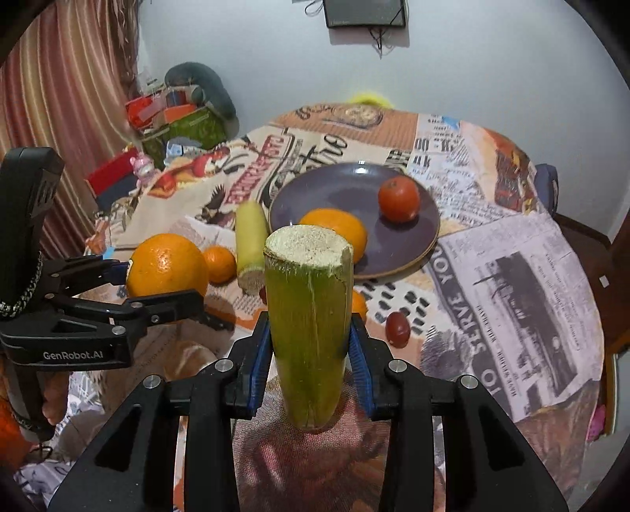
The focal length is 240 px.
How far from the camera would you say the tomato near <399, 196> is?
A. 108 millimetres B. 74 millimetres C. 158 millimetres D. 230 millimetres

D. 230 millimetres

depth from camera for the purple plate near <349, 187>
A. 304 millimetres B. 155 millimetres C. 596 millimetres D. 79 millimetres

A. 304 millimetres

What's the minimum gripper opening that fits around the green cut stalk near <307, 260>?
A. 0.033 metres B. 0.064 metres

A. 0.033 metres

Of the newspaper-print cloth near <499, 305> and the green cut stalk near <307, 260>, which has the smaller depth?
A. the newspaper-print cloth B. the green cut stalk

B. the green cut stalk

